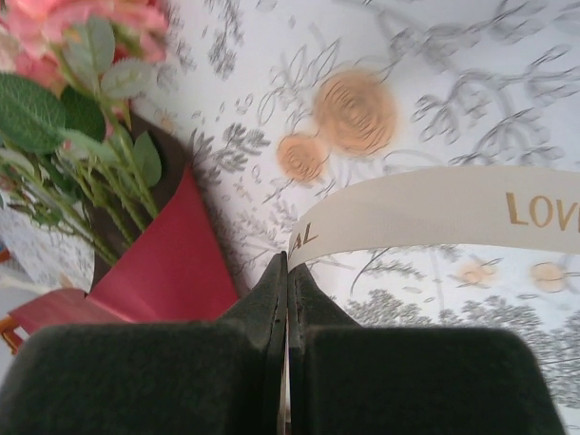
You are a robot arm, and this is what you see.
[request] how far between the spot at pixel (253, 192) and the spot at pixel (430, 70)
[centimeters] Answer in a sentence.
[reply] The distance is about 12.5cm.
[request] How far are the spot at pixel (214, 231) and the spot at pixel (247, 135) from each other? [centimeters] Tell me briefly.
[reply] approx 9.5cm
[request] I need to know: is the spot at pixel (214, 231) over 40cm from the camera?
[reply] No.
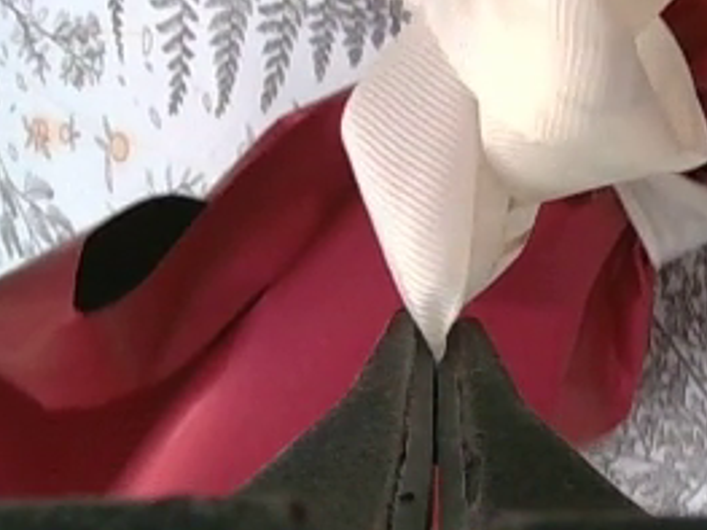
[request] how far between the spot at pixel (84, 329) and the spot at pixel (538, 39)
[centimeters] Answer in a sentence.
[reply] The distance is about 8.8cm.
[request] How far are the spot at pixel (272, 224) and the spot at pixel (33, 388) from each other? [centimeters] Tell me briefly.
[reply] approx 4.8cm
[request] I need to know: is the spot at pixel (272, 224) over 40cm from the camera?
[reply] No.
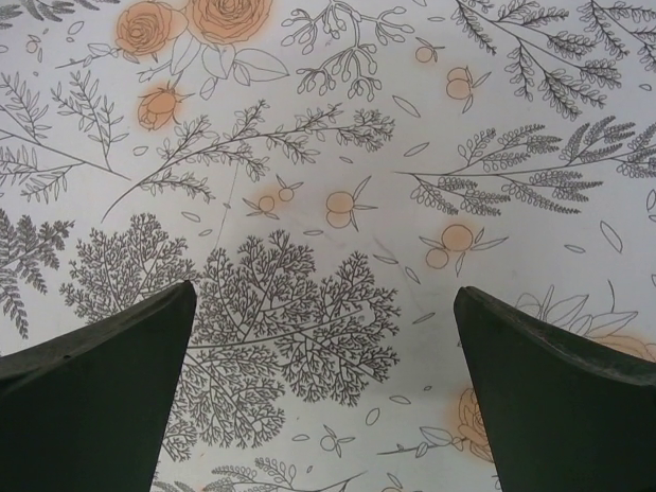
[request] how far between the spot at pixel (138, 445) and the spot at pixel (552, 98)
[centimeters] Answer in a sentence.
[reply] The distance is about 18.3cm.
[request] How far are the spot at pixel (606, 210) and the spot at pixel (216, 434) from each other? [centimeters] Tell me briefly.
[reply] approx 17.4cm
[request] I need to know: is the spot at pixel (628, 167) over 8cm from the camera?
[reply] Yes.
